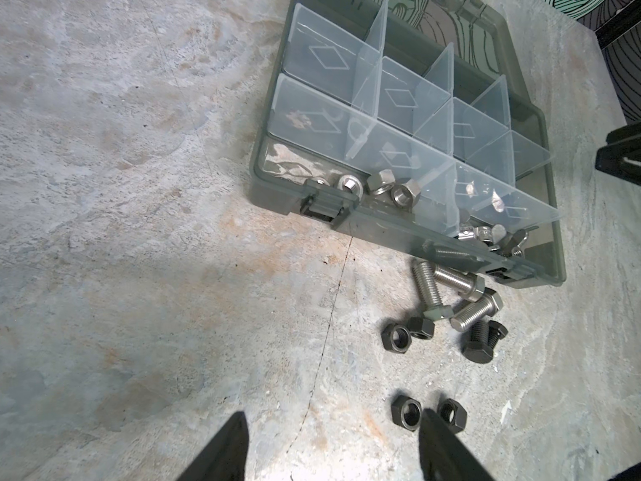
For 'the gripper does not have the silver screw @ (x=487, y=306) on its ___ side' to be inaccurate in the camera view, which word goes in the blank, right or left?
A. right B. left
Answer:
A.
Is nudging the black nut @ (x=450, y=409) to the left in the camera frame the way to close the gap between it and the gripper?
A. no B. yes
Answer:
B.
